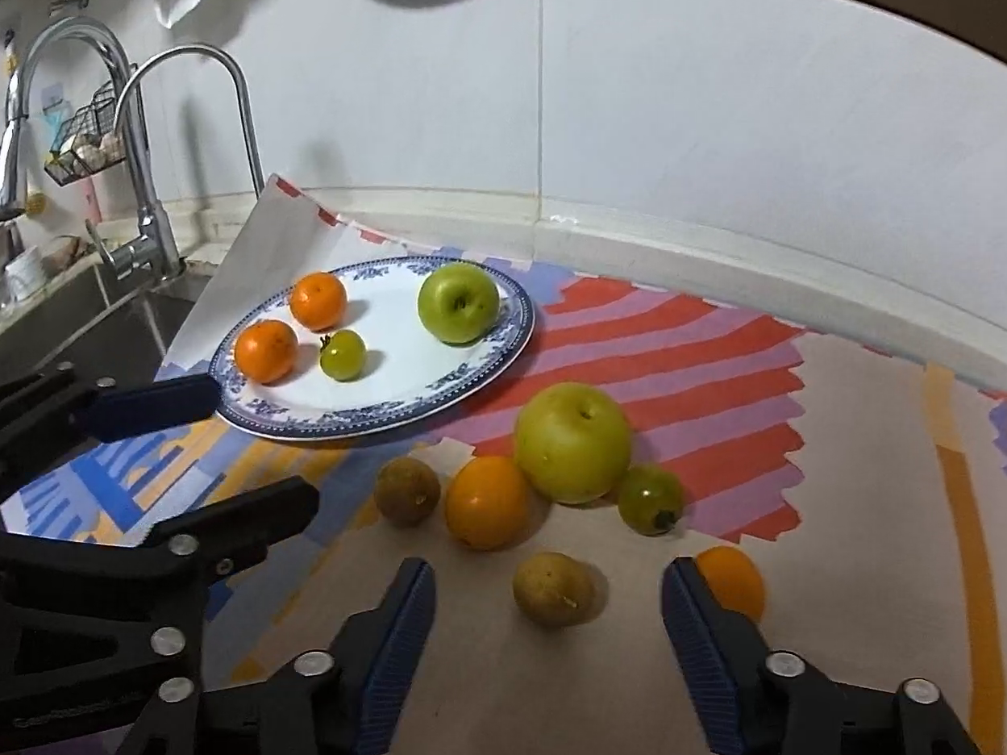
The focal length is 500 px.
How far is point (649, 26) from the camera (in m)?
0.236
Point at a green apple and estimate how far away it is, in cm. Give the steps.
Position in the image: (570, 433)
Edge pixels: (573, 382), (573, 503)
Span in pixels = 503 - 382 = 121 px
Physical span ~ 4.8 cm
Depth = focal length * physical span / span in pixels = 500 * 4.8 / 121 = 19.8 cm
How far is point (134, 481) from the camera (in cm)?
21.1
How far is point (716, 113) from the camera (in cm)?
26.2
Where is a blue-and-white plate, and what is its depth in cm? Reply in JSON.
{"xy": [413, 375], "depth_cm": 28.0}
